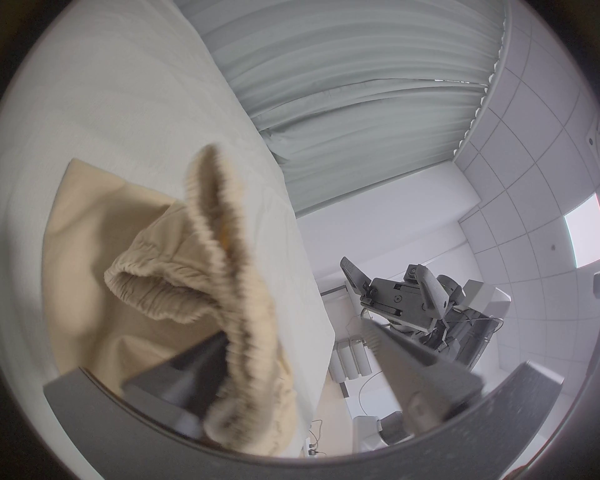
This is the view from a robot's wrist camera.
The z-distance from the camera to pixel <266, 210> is 54.7 centimetres.
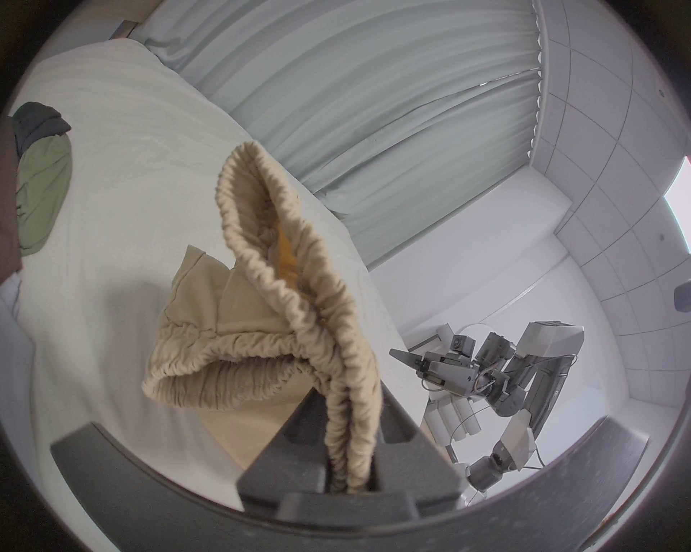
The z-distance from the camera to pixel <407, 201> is 157.5 centimetres.
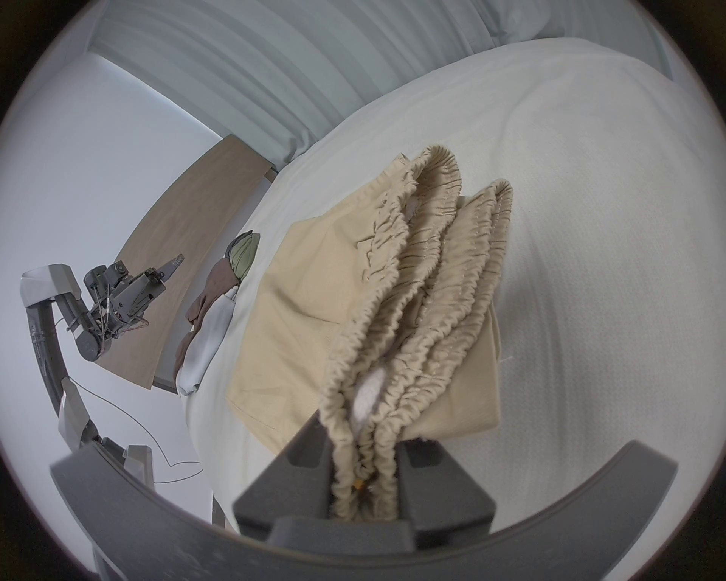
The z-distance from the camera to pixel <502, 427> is 6.4 centimetres.
